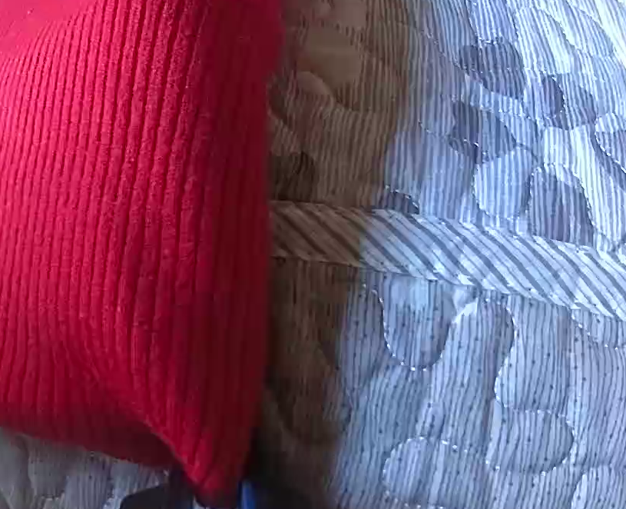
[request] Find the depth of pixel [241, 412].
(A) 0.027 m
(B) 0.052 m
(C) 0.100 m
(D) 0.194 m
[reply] C
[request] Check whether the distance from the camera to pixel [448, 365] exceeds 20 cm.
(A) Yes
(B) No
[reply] B
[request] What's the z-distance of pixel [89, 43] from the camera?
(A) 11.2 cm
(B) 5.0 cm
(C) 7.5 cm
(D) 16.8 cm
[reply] A
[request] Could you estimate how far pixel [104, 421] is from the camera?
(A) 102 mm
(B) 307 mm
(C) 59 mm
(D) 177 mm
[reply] A
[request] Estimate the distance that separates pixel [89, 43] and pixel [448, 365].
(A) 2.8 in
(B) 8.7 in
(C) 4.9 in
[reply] C
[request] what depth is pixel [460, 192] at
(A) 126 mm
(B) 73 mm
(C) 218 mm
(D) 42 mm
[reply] A
